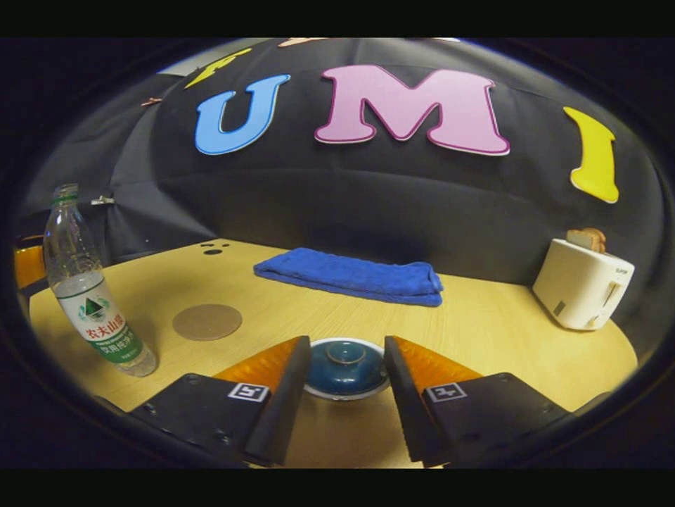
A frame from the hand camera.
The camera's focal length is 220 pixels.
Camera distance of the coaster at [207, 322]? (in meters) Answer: 0.228 m
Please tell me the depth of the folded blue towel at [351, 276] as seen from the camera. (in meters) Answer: 0.383 m
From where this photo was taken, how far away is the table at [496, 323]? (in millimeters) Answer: 242 mm
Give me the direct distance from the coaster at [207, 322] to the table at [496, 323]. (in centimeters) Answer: 42.4 cm
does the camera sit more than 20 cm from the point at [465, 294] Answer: Yes
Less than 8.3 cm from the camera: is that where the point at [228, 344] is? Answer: No
